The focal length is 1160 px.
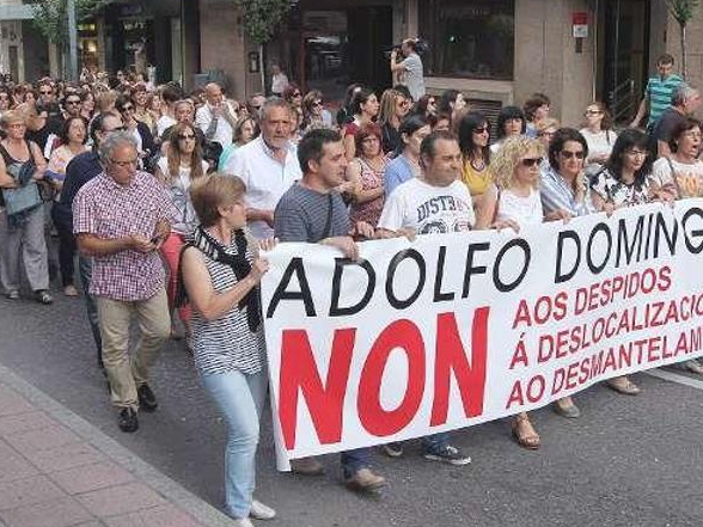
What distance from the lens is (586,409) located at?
6.74m

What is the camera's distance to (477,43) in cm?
2349

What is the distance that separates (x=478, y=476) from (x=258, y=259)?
167 cm

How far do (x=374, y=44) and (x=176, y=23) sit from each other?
27.3 feet

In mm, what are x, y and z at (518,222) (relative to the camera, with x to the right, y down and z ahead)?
(893, -218, 6211)

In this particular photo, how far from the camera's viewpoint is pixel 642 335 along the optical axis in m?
7.06

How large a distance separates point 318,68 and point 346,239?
24562 mm

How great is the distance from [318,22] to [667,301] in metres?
22.8

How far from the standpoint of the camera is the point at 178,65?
111 ft

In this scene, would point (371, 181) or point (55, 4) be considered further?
point (55, 4)

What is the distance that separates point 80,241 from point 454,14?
1858 cm

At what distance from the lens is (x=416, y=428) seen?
585cm

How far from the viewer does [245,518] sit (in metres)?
5.13

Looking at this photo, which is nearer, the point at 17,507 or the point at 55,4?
the point at 17,507

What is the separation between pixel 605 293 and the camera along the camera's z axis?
22.1ft

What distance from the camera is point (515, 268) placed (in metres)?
6.19

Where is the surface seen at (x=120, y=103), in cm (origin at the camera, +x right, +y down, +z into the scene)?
(-247, -171, 1244)

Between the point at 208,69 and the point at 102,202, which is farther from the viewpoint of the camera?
the point at 208,69

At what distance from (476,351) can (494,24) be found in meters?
17.8

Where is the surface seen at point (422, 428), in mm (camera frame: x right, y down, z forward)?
(360, 834, 5868)

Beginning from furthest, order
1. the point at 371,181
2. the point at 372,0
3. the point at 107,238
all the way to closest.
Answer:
1. the point at 372,0
2. the point at 371,181
3. the point at 107,238

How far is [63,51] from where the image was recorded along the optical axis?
37.0 m

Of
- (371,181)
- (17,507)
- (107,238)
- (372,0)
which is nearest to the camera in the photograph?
(17,507)
